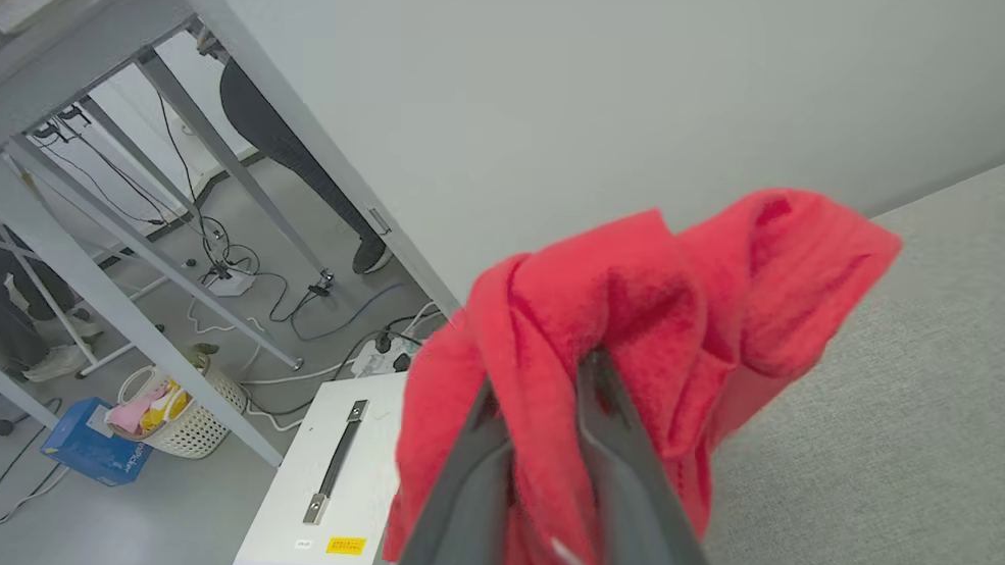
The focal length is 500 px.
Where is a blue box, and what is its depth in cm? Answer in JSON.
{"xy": [80, 445], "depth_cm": 104.9}
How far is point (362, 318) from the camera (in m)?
1.166
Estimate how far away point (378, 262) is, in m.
1.293
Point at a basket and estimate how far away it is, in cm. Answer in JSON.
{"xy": [189, 434], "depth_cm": 103.7}
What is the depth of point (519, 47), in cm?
43.1
